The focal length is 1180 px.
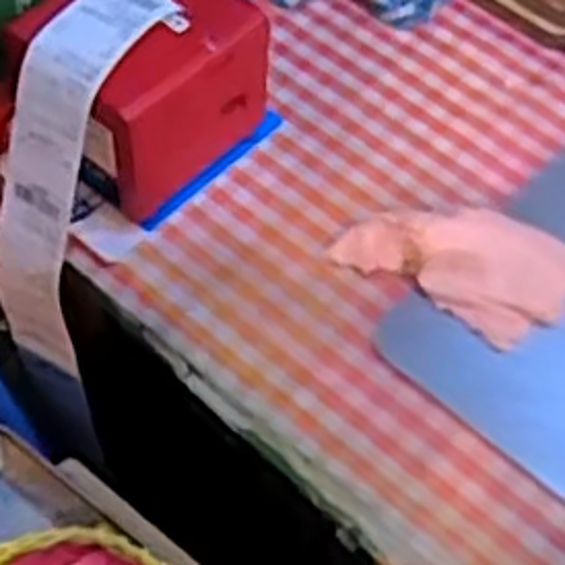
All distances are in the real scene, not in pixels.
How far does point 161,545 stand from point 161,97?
331 mm

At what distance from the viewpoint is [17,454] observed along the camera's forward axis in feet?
2.424

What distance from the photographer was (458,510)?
26.69 inches

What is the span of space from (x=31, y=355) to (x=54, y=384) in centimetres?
3.3

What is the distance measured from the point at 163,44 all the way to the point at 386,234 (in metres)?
0.186

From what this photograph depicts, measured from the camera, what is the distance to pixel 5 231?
0.783m

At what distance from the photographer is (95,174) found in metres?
0.786

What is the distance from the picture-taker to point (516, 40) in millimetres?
913

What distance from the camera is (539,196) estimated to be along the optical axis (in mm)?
812

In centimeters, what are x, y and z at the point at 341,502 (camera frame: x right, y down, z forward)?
(3.5, 13.0, 70.1)

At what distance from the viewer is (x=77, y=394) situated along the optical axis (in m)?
0.888

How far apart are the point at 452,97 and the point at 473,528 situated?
34.3 cm

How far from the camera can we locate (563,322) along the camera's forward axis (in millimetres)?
750

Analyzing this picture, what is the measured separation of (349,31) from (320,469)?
0.371m

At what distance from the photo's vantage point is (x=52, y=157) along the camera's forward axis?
2.414ft

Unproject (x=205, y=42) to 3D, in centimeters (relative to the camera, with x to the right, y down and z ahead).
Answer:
(-4.9, -15.2, 74.2)

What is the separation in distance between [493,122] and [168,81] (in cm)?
26.6

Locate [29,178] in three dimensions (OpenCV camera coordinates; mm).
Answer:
(-162, -67, 758)
